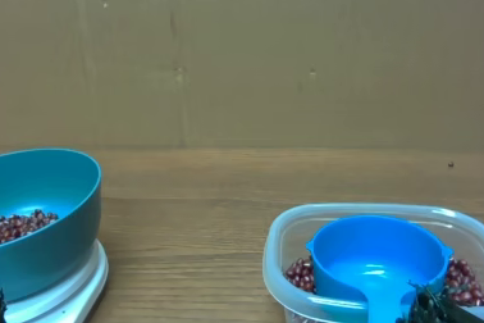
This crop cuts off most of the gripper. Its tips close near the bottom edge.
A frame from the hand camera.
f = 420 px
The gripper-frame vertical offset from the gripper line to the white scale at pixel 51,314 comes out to seventeen centimetres down.
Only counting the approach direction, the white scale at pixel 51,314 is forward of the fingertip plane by seventeen centimetres.
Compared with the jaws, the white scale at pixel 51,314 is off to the left.
